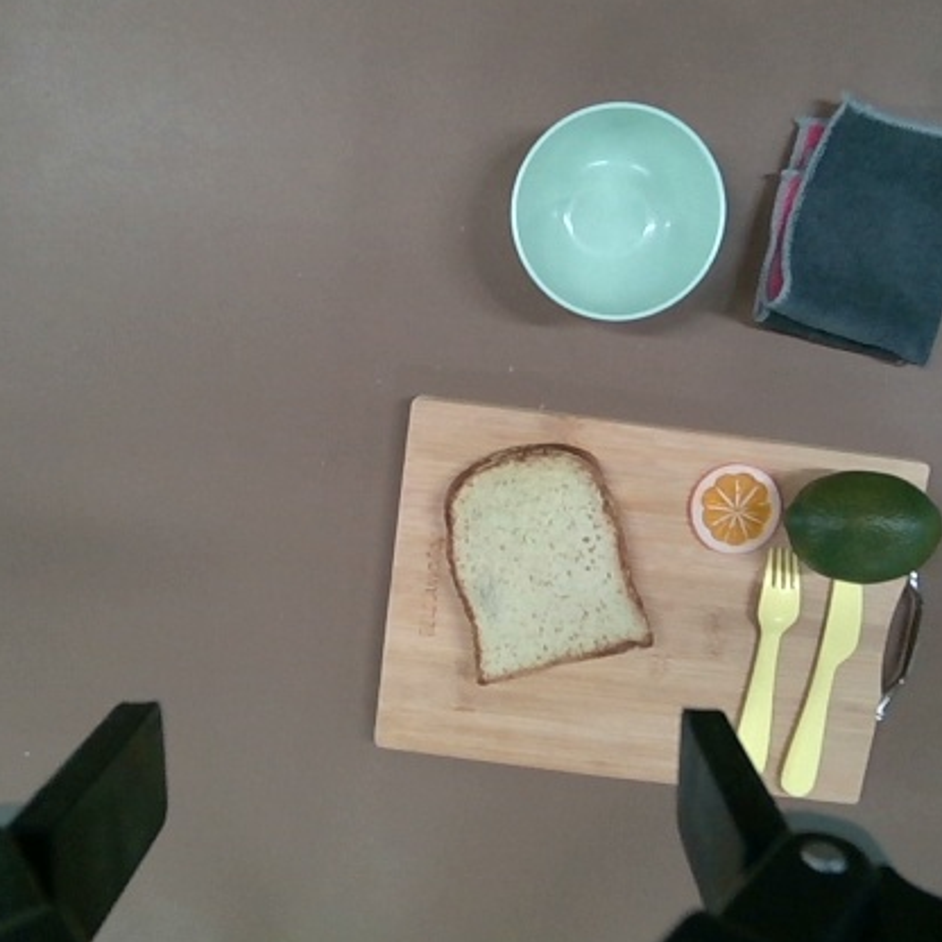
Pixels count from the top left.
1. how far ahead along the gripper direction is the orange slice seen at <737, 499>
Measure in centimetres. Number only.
38.8
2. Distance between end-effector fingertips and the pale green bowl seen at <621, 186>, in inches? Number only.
16.9
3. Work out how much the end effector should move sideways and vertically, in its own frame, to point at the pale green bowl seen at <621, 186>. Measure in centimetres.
9.6 to the right, 15.3 up
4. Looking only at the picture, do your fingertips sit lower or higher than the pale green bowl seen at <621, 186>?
lower
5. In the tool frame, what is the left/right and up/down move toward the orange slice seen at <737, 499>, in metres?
0.172 to the right, 0.041 down
